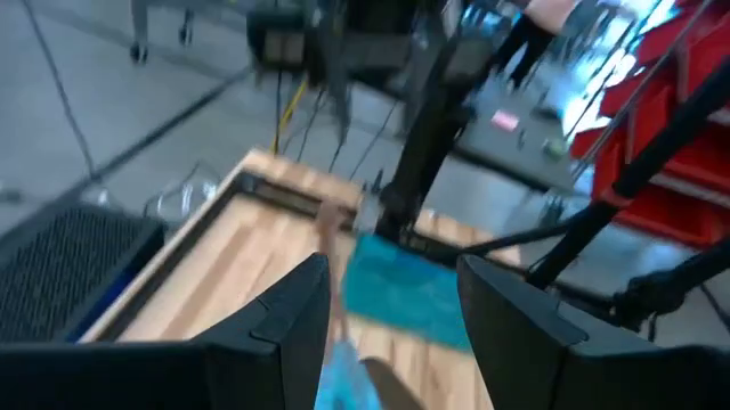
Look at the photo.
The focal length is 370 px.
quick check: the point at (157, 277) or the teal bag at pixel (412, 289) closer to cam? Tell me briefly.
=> the point at (157, 277)
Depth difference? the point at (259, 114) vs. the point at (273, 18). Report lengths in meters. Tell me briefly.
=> Just about 2.30 m.
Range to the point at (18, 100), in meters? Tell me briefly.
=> The point at (18, 100) sits about 2.00 m away.
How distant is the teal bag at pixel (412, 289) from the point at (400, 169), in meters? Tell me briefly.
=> Around 0.25 m.
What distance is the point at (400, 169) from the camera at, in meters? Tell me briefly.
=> Approximately 0.72 m.
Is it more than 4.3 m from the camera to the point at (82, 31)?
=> no
